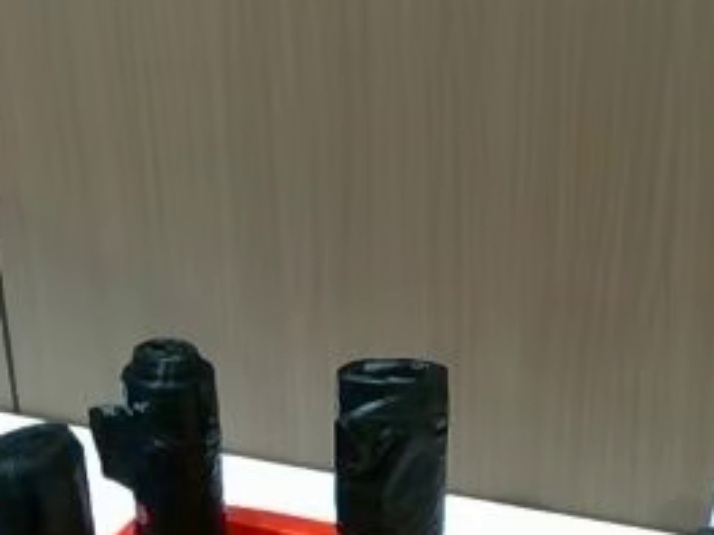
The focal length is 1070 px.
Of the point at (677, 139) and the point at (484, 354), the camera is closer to the point at (677, 139).
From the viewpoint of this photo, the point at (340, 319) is 65.0 cm away.
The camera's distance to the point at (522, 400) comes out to 62.1 cm.
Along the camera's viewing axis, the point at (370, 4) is 57.9 cm out.
